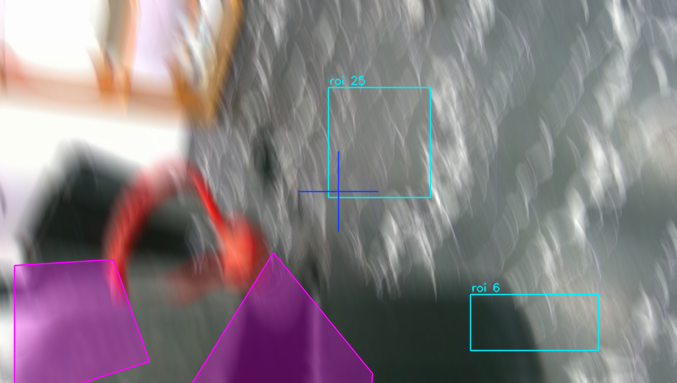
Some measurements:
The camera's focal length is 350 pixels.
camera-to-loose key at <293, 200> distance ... 463 mm
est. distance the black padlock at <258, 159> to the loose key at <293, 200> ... 86 mm
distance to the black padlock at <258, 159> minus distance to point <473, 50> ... 206 mm
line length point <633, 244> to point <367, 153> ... 234 mm
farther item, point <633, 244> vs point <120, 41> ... Point <120, 41>
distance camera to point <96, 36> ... 508 mm
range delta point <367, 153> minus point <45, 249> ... 176 mm
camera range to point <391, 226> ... 353 mm
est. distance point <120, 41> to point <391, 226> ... 484 mm
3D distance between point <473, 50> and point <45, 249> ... 333 mm
